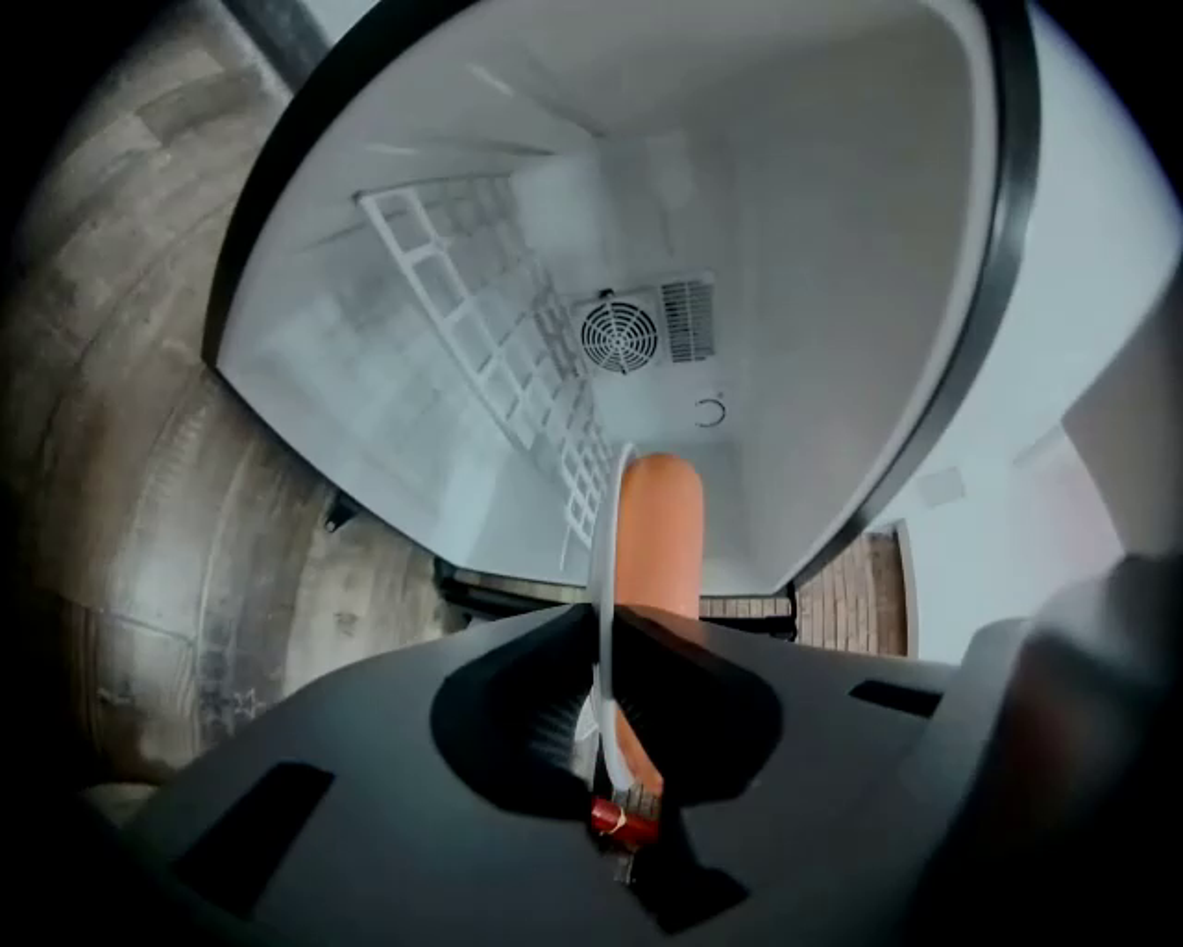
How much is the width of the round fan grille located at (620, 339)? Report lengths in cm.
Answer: 7.8 cm
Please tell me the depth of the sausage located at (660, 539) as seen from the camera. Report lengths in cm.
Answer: 11.9 cm
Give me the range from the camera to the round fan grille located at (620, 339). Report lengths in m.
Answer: 0.278 m
